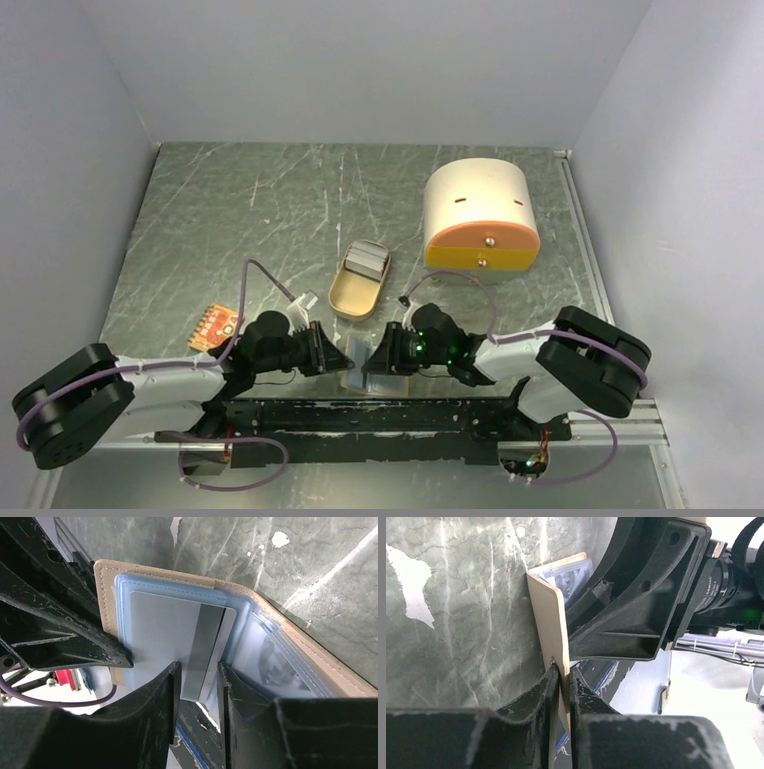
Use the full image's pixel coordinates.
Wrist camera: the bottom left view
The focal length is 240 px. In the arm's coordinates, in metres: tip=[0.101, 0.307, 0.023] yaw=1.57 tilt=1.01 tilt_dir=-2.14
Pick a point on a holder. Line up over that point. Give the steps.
Holder: pixel (310, 655)
Where the gripper would land: (199, 667)
Error right in the picture ≈ 0.065 m
Error up in the picture ≈ 0.030 m
Picture right, in the arm's axes = (cos(yaw), sin(yaw)) = (cos(1.57), sin(1.57)) = (0.001, 1.000)
Picture up, in the arm's axes = (-sin(yaw), cos(yaw)) = (-1.000, 0.001)
Move = error right × picture right + error up × picture up = 0.065 × (0.001, 1.000) + 0.030 × (-1.000, 0.001) = (-0.030, 0.065) m
Goal = tip + move = (0.101, 0.307) + (-0.030, 0.065) = (0.071, 0.372) m
Length of the move = √((-0.030)² + 0.065²) = 0.072 m
Lined up before the move (within 0.02 m)? 0.072 ≥ 0.02, so no
